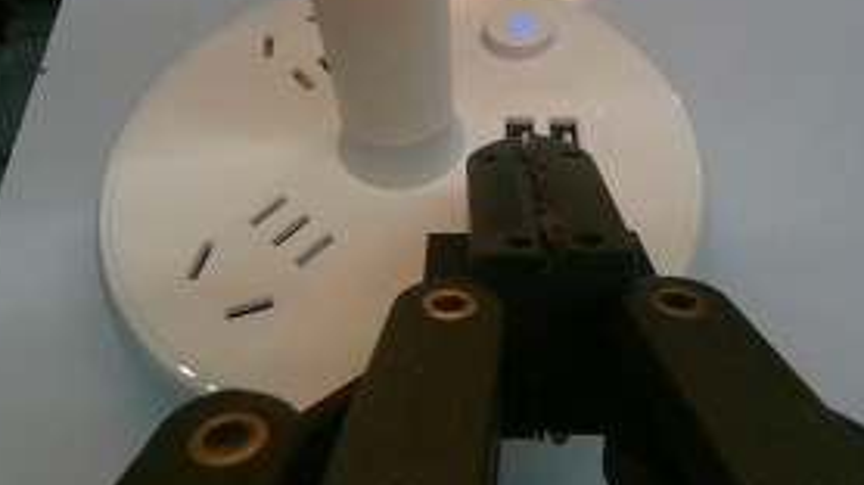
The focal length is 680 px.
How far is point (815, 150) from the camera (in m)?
0.17
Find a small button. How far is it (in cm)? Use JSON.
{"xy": [517, 29], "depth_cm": 15.1}
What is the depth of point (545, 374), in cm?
8.2
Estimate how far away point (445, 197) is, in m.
0.13
